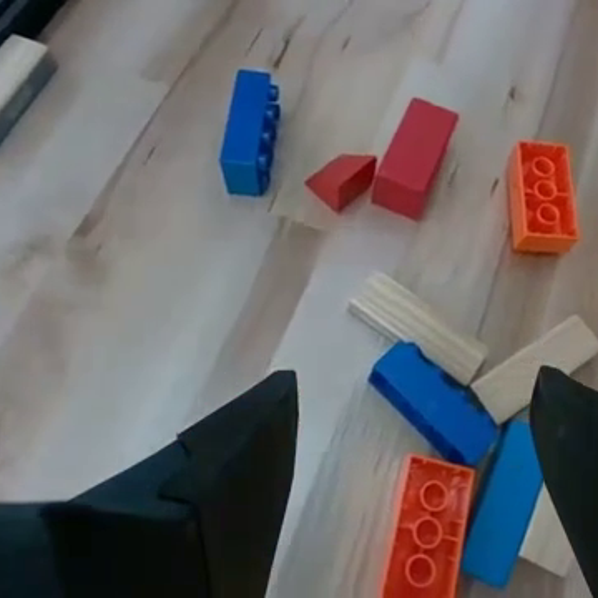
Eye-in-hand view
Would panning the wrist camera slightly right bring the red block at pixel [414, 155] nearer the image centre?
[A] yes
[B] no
[A]
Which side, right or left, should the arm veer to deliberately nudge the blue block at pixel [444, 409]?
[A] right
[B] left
[A]
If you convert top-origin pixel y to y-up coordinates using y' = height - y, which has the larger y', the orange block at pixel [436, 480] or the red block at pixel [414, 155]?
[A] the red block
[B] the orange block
[A]
